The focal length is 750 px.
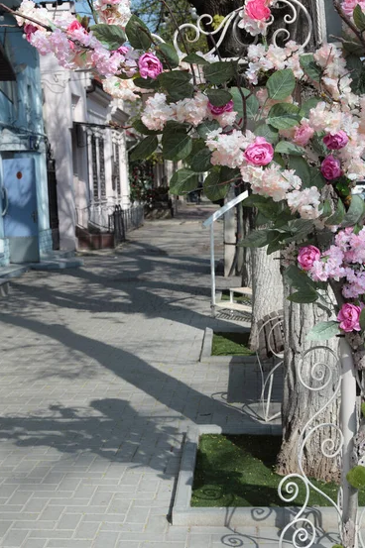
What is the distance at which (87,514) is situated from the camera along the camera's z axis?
4769mm

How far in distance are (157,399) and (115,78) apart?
4389mm

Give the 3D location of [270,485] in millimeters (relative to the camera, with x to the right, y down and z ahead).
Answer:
(594, 1429, 5074)

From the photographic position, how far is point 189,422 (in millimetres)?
6583

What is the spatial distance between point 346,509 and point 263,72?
82.9 inches

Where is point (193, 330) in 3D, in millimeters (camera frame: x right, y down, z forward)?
(161, 797, 10555)

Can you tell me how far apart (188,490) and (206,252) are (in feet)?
51.4

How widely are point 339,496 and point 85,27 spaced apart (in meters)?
2.61

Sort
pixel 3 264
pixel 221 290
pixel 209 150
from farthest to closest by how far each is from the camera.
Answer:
pixel 3 264 > pixel 221 290 > pixel 209 150

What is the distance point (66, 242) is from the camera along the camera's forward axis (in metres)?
20.7

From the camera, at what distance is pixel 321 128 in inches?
120

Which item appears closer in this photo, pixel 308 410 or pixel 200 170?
pixel 200 170

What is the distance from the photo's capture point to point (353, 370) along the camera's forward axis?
3600 millimetres

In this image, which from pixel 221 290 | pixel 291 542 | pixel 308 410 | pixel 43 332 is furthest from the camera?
pixel 221 290

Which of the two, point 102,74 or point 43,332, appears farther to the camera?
point 43,332

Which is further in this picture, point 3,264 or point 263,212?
point 3,264

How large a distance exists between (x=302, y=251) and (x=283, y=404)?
246 centimetres

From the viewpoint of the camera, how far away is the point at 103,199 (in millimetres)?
27068

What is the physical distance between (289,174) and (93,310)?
973cm

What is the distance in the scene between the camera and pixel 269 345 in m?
6.93

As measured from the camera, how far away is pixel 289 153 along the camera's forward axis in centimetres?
312

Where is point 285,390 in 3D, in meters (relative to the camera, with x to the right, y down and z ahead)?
(0.73, 0.83, 5.30)

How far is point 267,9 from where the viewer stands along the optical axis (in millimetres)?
3157
